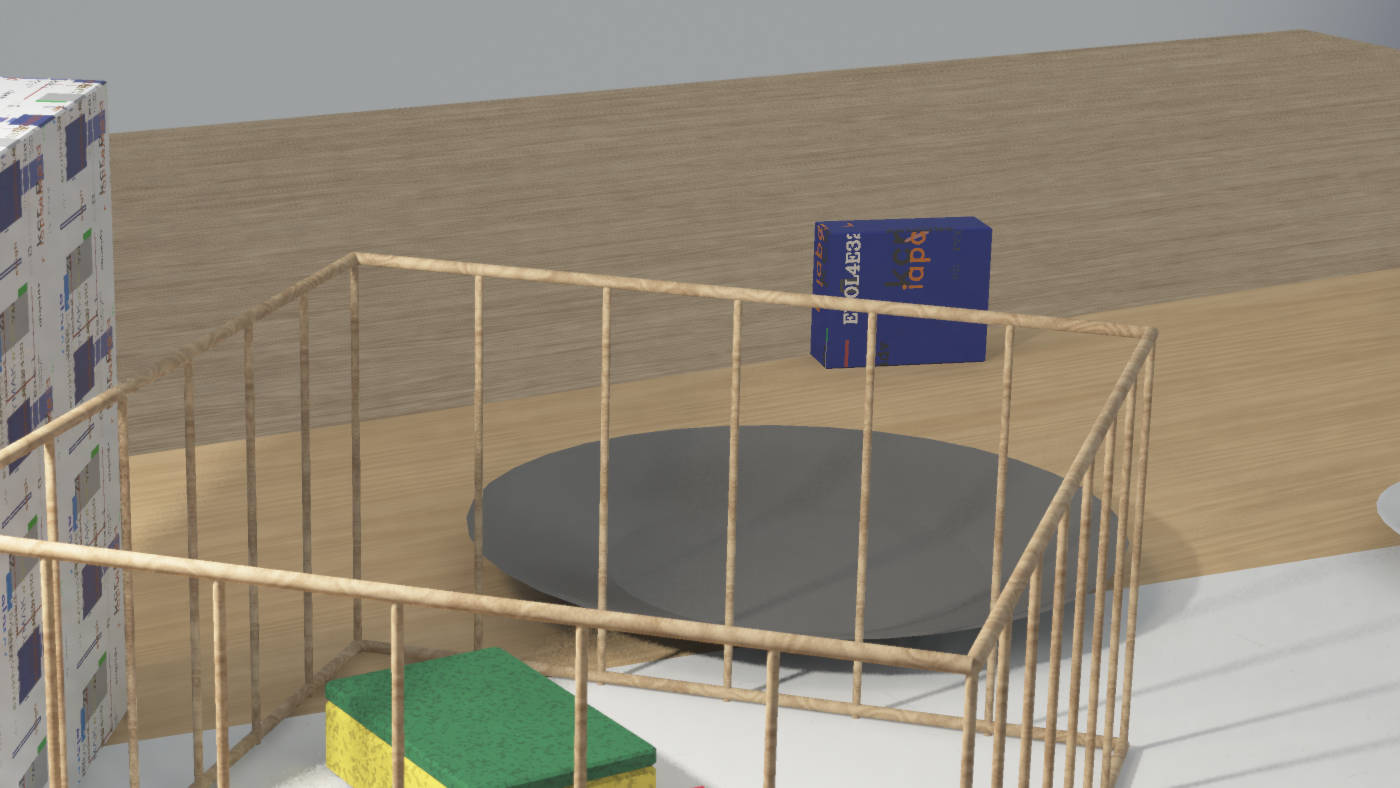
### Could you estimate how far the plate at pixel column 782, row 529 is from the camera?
about 1.22m

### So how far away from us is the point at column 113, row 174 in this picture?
about 5.22m

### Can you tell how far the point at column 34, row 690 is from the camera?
about 0.90m

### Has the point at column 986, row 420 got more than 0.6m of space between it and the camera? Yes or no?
yes

